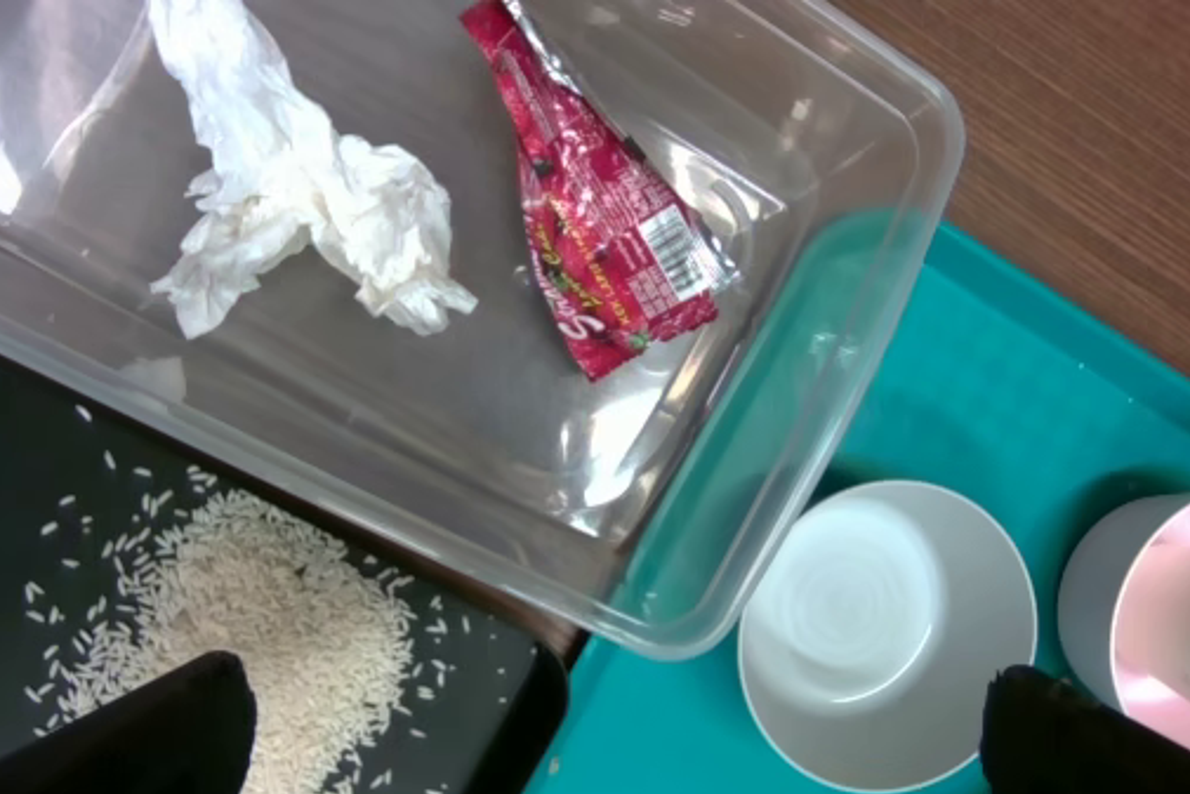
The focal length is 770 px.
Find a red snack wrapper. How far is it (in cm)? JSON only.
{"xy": [627, 262], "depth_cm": 28.3}
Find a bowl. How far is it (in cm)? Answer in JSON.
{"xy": [889, 620], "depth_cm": 33.2}
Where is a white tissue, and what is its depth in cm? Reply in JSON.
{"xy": [302, 187], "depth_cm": 23.9}
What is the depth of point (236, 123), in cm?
22.5
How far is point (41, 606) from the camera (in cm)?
28.4
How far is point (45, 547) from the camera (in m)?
0.28
